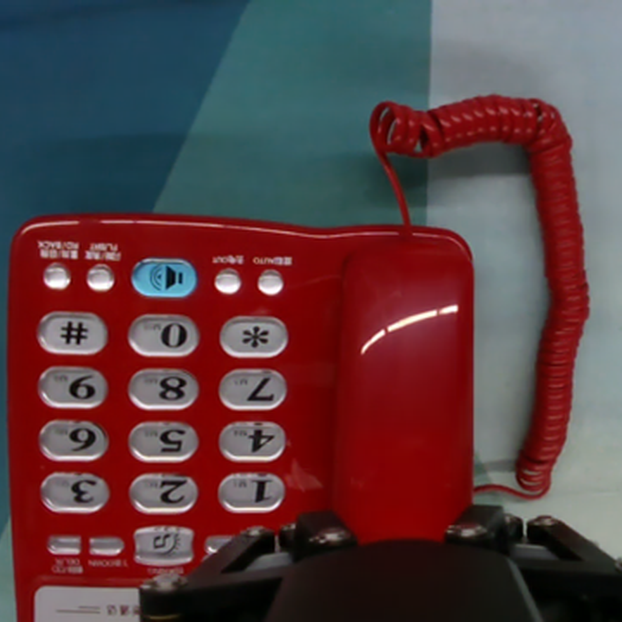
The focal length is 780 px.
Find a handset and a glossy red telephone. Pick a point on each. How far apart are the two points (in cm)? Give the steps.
Handset: pixel (405, 344), depth ≈ 26.4 cm
Glossy red telephone: pixel (239, 351), depth ≈ 26.9 cm
Offset across the image ≈ 5.7 cm
Depth offset = 26.9 - 26.4 = 0.5 cm
Straight-line distance = √(offset across the image² + depth offset²) = √(5.7² + 0.5²) = 5.7 cm
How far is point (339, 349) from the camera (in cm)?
27.2
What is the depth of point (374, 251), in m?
0.268
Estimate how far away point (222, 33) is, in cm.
27.1
